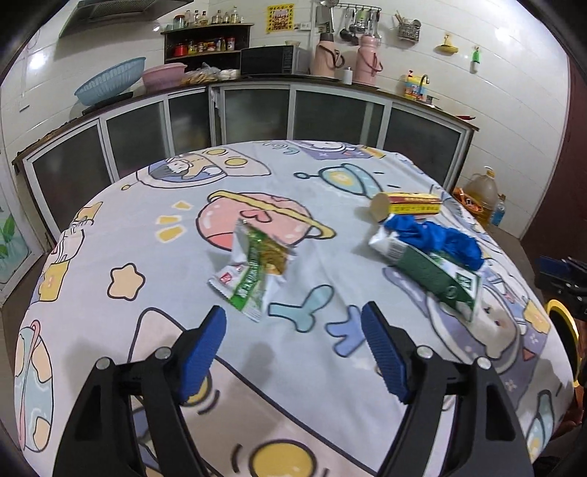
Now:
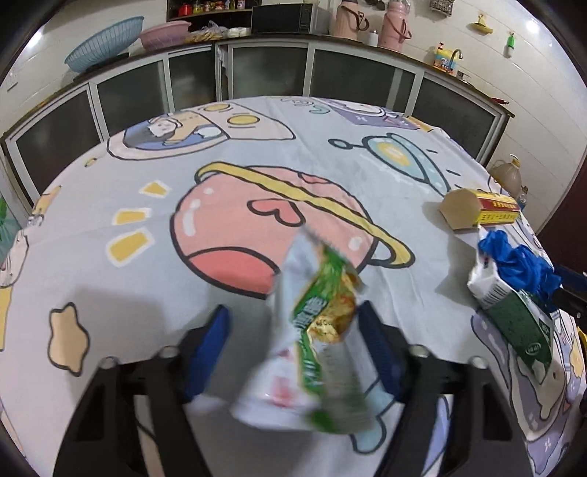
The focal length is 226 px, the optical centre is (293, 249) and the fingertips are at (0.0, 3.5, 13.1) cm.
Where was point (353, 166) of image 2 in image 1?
[307, 189]
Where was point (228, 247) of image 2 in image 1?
[229, 232]
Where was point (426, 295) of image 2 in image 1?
[344, 254]
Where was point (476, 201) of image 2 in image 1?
[387, 198]
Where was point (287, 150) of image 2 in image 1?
[264, 182]
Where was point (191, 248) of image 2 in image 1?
[209, 233]
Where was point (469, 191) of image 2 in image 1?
[383, 193]
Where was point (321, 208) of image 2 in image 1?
[282, 213]
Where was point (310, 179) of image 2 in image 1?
[277, 199]
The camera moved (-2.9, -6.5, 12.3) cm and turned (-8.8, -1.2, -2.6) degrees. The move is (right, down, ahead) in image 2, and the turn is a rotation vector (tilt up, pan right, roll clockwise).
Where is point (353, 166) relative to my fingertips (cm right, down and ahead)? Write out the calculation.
In image 1: (307, 189)
Lens distortion: too large to triangulate
Estimated depth: about 23.1 cm
Right of the camera: about 6.6 cm
Down from the camera: about -9.1 cm
From the fingertips = (right, down, depth) - fingertips = (6.6, -9.1, 23.1) - (0.0, 3.5, 13.1) = (6.6, -12.6, 10.0) cm
Between the fingers? no
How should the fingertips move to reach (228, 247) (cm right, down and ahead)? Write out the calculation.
In image 1: (229, 232)
Lens distortion: small
Corrected for the turn = (229, 232) rotated by (8.8, 1.2, 2.6) degrees = (234, 194)
Disparity in y = 194 - 247 = -53 px
Pixels from centre = 194 - 249 = -55 px
Depth = (focal length * move down - pixels from centre * move ahead) / disparity = (226 * (-6.5) - (-55) * 12.3) / (-53) = (-1469 - (-676.5)) / (-53) = -792.5 / (-53) = 15.0 cm
Right of the camera: about -4.5 cm
Down from the camera: about -0.2 cm
From the fingertips = (right, down, depth) - fingertips = (-4.5, -0.2, 15.0) - (0.0, 3.5, 13.1) = (-4.5, -3.7, 1.9) cm
Between the fingers? no
